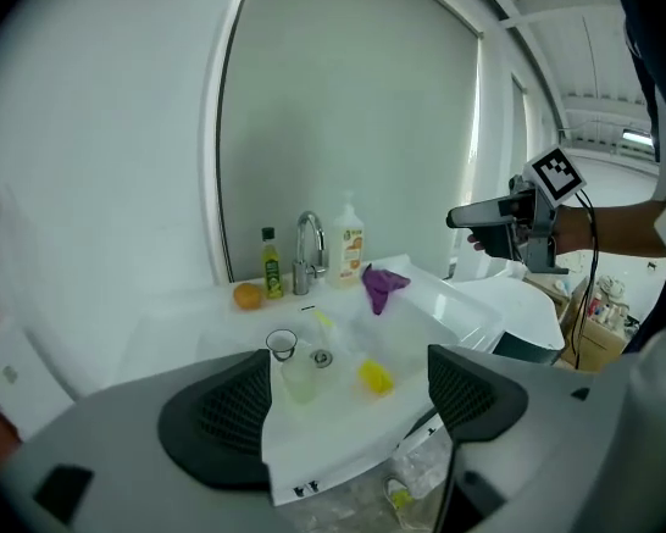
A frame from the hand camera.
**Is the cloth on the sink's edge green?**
No, the cloth on the sink's edge is purple.

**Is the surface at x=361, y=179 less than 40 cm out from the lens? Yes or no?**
No.

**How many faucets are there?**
One

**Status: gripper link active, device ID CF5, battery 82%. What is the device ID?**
CF5

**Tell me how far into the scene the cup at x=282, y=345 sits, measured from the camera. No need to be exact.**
45 cm.

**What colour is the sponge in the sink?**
Bright yellow

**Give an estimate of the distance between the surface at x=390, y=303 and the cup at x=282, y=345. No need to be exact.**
38 cm.

